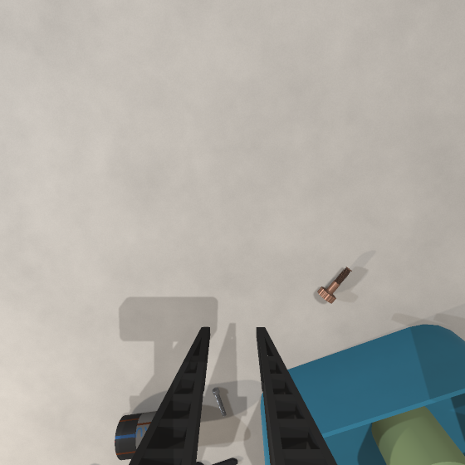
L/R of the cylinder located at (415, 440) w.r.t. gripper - Right.
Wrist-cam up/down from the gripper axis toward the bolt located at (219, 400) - Down.
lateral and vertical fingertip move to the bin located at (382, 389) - 10 cm to the right / 6 cm down.
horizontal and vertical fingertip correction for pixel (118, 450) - 10 cm to the left / 15 cm down.
